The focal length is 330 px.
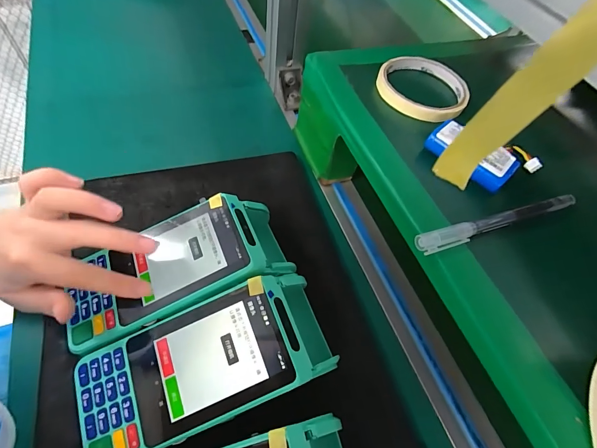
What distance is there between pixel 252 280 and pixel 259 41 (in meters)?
0.448

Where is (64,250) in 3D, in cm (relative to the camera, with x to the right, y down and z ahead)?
(-15.5, 1.8, 21.8)

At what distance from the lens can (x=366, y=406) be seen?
0.262 metres

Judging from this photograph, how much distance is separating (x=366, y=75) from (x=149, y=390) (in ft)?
1.105

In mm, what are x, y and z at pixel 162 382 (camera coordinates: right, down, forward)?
(-88, 103, 214)

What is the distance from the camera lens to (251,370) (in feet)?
0.688

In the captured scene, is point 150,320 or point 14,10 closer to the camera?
point 150,320

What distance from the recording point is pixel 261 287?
227mm

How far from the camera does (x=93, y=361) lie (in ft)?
0.727

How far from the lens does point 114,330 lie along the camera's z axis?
0.229 metres

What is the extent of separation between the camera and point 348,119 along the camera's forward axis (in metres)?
0.295

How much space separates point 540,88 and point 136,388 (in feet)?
0.826

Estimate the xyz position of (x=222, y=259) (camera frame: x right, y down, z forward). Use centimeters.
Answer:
(-5.7, 2.7, 24.4)

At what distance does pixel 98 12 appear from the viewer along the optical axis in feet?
1.768

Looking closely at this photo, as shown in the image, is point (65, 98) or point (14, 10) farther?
point (14, 10)

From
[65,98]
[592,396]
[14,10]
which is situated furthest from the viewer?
[14,10]

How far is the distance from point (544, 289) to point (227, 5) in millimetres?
618

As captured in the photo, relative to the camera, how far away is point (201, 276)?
240 mm

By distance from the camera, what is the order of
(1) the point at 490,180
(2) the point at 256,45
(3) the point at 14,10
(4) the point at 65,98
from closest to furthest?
(1) the point at 490,180 → (4) the point at 65,98 → (2) the point at 256,45 → (3) the point at 14,10

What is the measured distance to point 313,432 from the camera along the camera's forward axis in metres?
0.202

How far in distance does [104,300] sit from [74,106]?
322 mm

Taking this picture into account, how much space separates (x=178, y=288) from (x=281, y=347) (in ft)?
0.287
